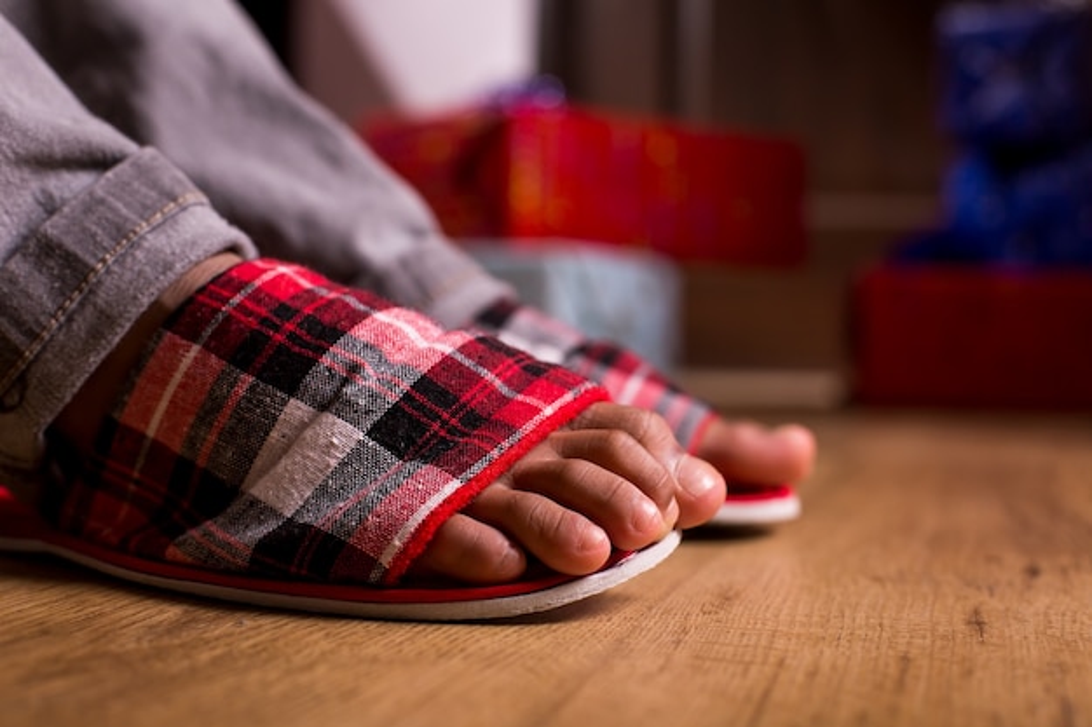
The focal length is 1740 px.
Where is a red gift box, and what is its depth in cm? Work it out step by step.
Pixel: (602, 180)
Endpoints: (365, 138), (801, 208)
Apparent size = √((801 − 365)² + (208 − 138)²) = 442 px
Physical size ≈ 27.4 cm
Depth = focal length × physical size / apparent size = 1740 × 27.4 / 442 = 107.9 cm
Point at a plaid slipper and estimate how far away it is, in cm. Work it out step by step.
Pixel: (635, 393)
Endpoints: (503, 302), (792, 518)
Apparent size = √((792 − 503)² + (518 − 302)²) = 361 px
Physical size ≈ 12.1 cm
Depth = focal length × physical size / apparent size = 1740 × 12.1 / 361 = 58.3 cm
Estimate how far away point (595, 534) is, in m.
0.42
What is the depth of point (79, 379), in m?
0.45
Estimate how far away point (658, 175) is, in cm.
112.0
